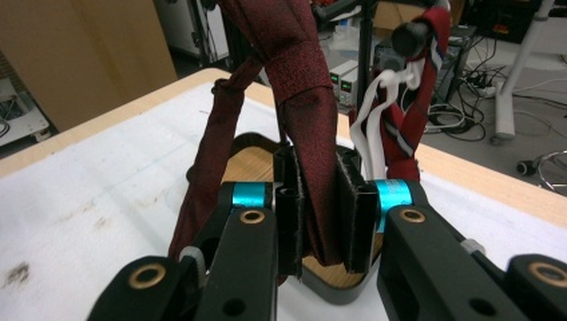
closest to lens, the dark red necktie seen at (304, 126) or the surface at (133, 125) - The dark red necktie seen at (304, 126)
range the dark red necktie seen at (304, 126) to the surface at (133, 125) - 419 mm
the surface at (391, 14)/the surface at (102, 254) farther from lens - The surface at (391, 14)
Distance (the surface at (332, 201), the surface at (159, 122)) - 402 mm
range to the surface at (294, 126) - 89 mm
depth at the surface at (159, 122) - 433 mm
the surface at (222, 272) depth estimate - 52 mm
